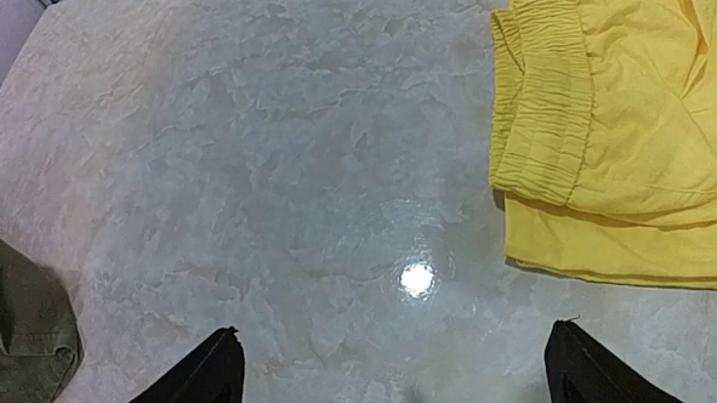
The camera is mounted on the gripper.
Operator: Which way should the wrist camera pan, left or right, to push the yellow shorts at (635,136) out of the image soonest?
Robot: left
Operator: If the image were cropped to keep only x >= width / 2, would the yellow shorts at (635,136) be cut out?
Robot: no
